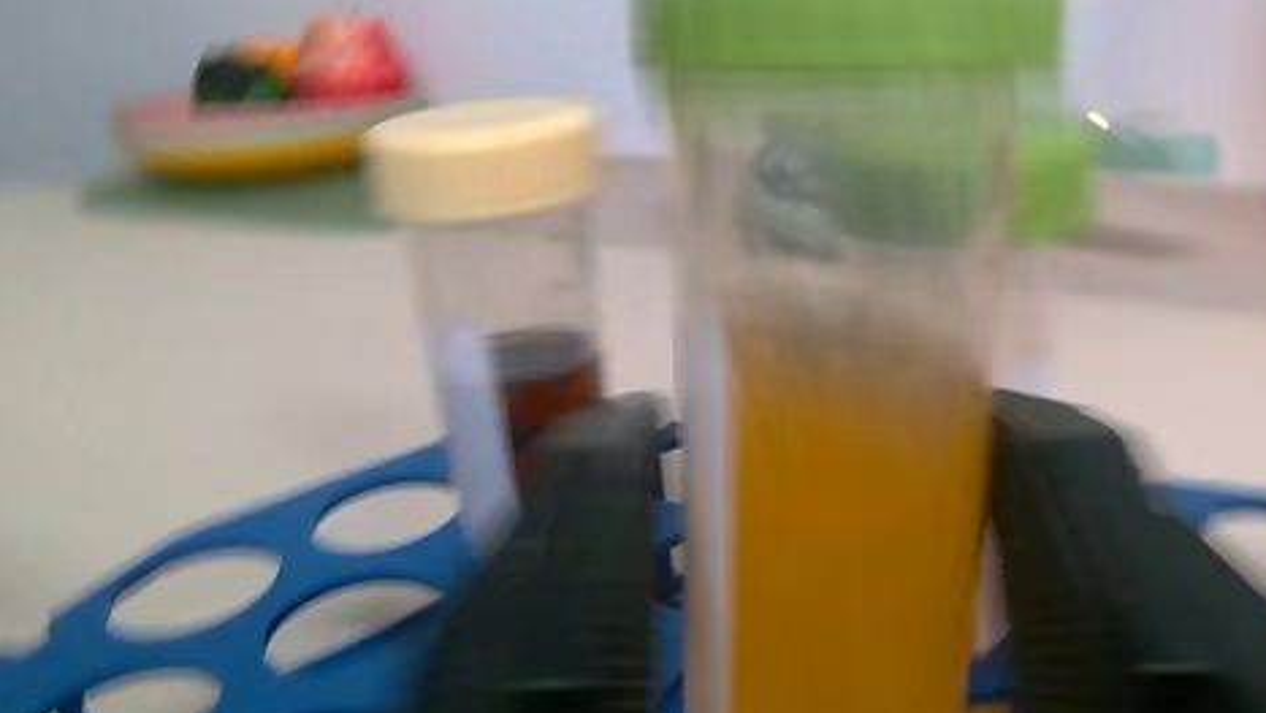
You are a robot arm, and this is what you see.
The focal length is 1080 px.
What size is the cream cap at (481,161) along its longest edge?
0.033 m
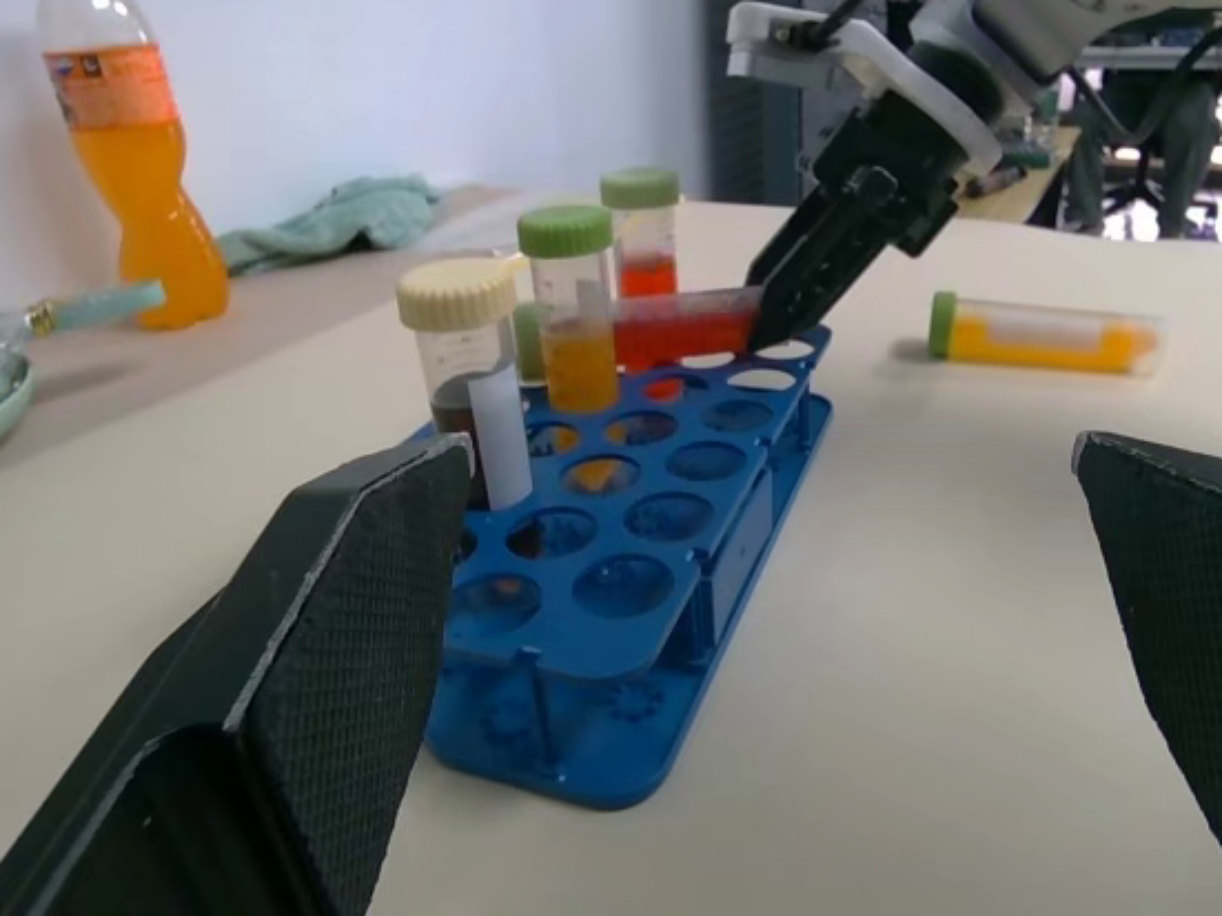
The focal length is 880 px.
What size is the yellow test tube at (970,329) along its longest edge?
0.117 m
